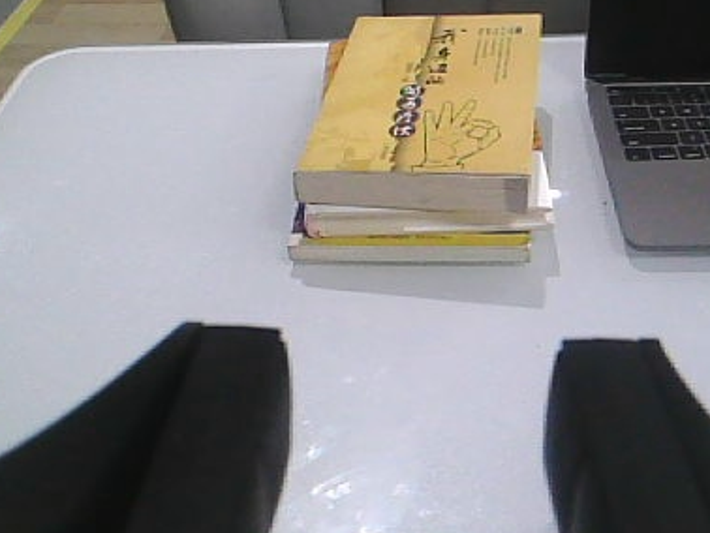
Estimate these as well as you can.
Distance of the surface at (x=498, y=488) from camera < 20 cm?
no
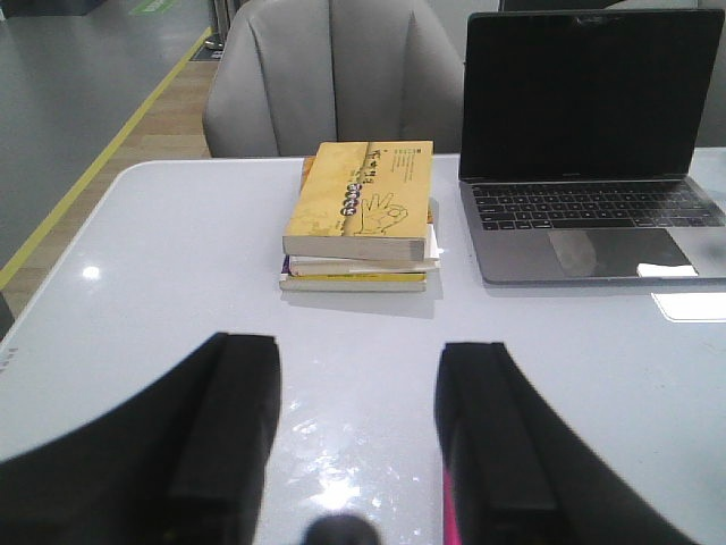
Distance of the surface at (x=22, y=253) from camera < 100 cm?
no
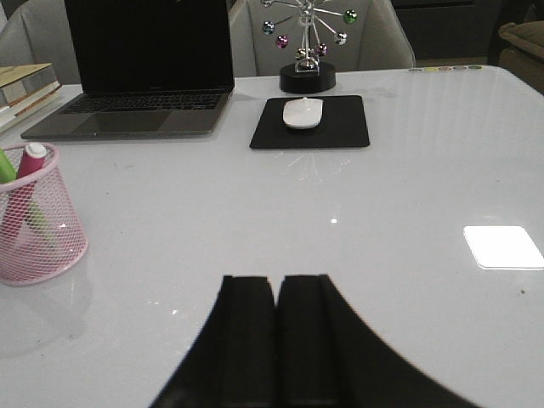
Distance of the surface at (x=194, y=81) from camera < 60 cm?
no
